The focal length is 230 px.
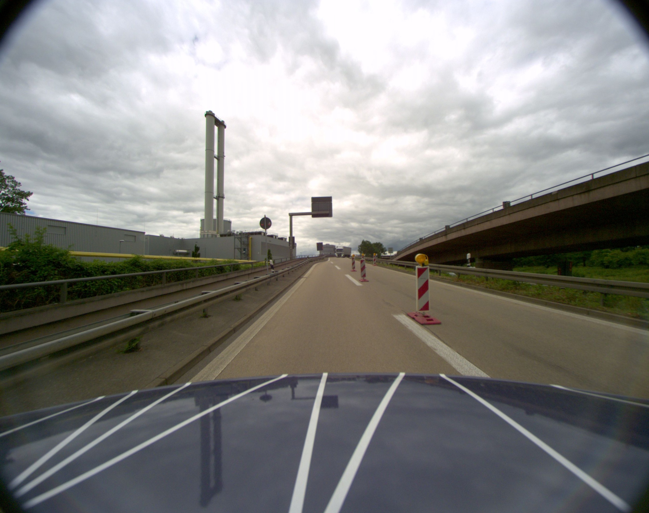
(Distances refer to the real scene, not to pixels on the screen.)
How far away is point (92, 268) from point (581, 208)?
22.7 m

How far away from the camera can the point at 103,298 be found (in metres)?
7.54

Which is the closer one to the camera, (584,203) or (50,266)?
(50,266)

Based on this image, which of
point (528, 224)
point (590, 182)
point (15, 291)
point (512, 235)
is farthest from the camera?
point (512, 235)

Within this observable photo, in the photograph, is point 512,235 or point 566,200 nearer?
point 566,200

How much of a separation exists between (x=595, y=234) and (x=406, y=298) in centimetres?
1602

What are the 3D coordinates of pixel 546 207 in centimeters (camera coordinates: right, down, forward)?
(1347, -314, 1390)

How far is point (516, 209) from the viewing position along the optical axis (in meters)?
15.8

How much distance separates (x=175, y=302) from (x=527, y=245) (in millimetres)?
24929

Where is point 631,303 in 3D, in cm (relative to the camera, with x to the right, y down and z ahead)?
(654, 94, 488)

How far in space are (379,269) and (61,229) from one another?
158ft

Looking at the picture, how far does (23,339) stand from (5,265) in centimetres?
470

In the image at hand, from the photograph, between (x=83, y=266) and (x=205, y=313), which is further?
(x=83, y=266)

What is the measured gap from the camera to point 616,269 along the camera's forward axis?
146ft

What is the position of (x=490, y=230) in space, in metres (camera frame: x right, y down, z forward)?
(13.31, -2.31, 18.45)

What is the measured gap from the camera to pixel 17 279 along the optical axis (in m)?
5.43

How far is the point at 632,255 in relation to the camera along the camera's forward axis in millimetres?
43960

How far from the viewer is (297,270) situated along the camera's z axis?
72.3 feet

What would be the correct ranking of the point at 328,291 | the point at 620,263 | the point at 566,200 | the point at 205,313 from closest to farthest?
1. the point at 205,313
2. the point at 328,291
3. the point at 566,200
4. the point at 620,263

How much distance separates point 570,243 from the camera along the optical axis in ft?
53.0

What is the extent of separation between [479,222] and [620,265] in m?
60.7

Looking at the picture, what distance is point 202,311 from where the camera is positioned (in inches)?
185

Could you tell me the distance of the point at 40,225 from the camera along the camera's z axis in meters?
33.0
